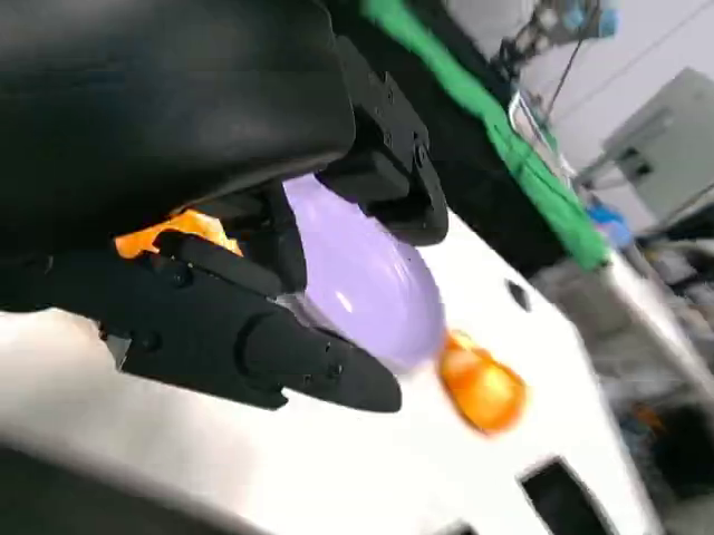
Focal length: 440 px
- point (434, 302) camera depth (m): 0.440
- depth reading for point (373, 285) (m): 0.416
- nearer item, point (684, 38) vs point (309, 230): point (309, 230)
- sensor-to-point (599, 428) distance (m): 0.604
- depth at point (218, 479) (m): 0.219
- point (373, 285) distance from point (434, 302) (m): 0.068
- depth of point (588, 61) (m): 1.871
